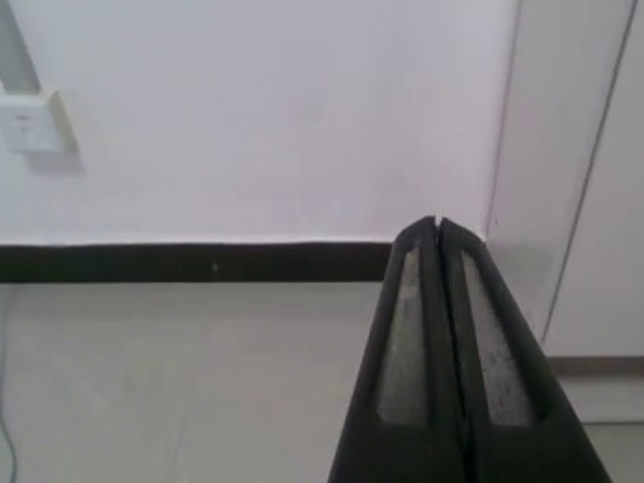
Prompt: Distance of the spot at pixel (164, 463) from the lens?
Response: Approximately 60 cm

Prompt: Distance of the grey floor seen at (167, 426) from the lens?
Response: Approximately 63 cm

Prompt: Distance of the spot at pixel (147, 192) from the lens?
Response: Approximately 70 cm

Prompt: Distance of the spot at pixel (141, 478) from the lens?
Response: Approximately 59 cm

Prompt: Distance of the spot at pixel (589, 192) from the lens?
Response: Approximately 41 cm

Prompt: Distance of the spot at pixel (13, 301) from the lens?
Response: Approximately 76 cm

